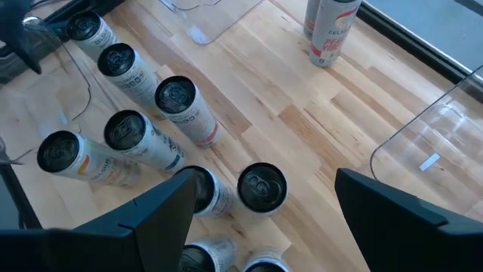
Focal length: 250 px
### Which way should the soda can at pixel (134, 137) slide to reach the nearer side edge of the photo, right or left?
Left

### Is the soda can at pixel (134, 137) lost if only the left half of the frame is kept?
No

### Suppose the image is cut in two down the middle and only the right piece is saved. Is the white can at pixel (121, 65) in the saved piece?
No

